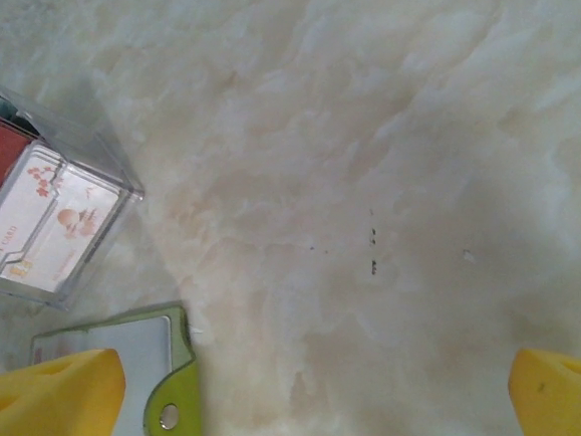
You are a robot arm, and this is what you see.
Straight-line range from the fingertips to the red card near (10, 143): 10.2 in.
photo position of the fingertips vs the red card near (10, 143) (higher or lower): Lower.
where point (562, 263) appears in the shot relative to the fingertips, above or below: Above.
